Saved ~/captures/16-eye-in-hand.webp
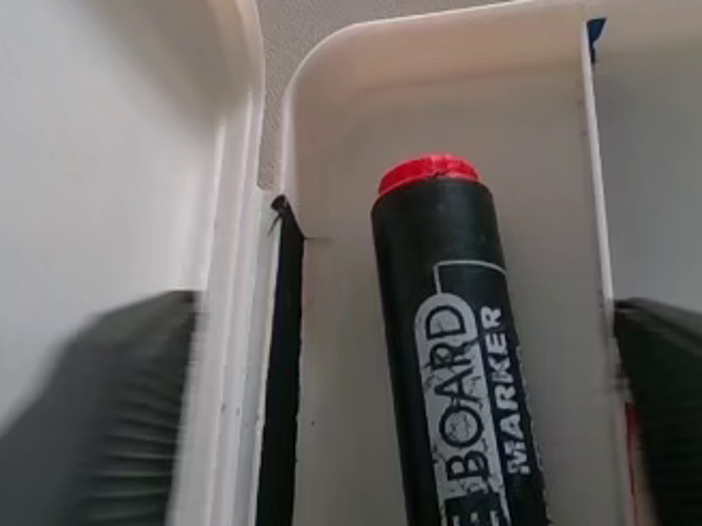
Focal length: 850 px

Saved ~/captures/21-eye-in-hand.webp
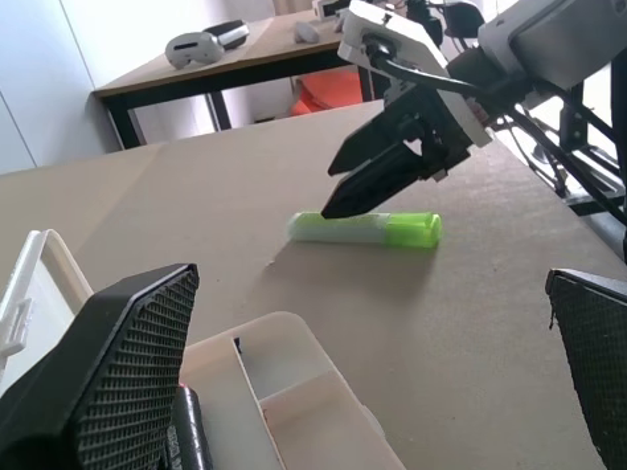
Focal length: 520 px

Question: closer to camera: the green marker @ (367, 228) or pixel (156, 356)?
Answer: pixel (156, 356)

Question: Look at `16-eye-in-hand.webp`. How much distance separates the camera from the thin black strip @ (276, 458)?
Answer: 12.3 cm

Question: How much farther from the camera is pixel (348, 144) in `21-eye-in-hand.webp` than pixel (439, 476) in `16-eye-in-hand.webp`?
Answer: 25.0 cm

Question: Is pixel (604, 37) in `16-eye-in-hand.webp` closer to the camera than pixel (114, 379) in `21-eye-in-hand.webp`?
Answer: no

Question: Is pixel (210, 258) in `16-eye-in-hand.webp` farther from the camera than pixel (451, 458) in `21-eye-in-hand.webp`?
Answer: no

